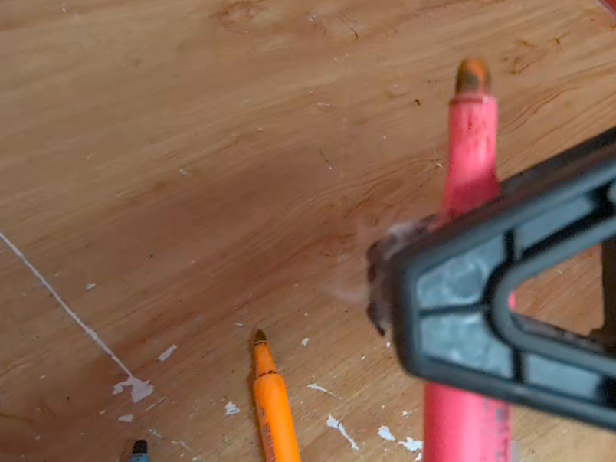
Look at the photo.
- farther of the spot at pixel (532, 31) and the spot at pixel (31, 46): the spot at pixel (532, 31)
- measured distance the spot at pixel (532, 31) to the spot at pixel (510, 42): 3.5cm
- est. distance the spot at pixel (109, 88) to the spot at pixel (353, 76): 16.0cm
- more remote of the spot at pixel (531, 57) and the spot at pixel (109, 88): the spot at pixel (531, 57)
